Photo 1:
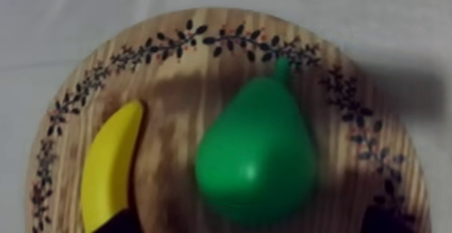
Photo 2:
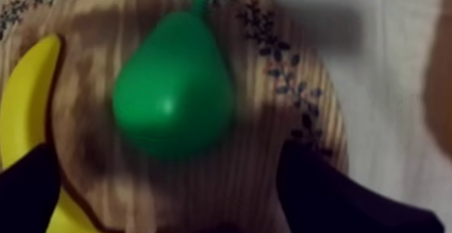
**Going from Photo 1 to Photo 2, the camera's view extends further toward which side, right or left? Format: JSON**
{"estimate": "right"}

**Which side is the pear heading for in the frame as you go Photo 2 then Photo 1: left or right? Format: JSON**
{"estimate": "right"}

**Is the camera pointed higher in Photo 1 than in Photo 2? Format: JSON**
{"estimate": "yes"}

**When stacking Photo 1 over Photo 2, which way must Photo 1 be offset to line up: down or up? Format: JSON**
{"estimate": "up"}

